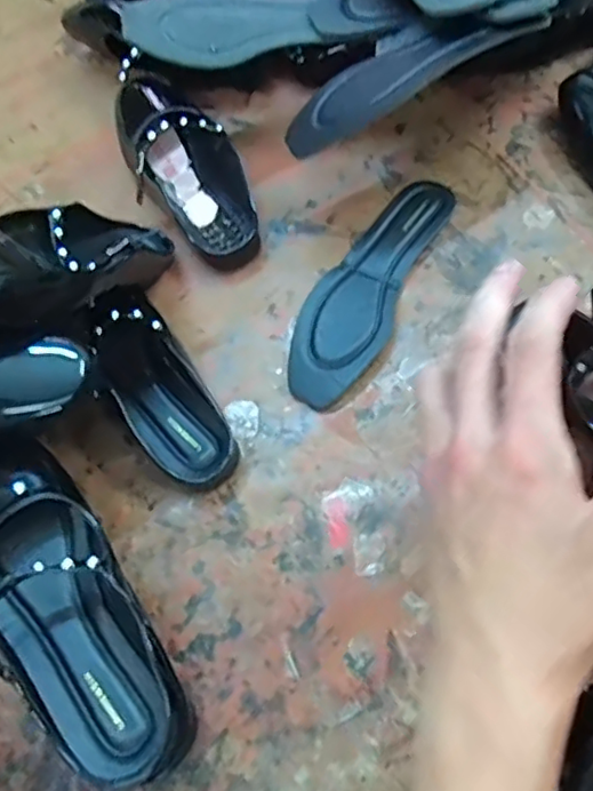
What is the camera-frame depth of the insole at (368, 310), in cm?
54.7
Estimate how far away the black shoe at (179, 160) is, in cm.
59.4
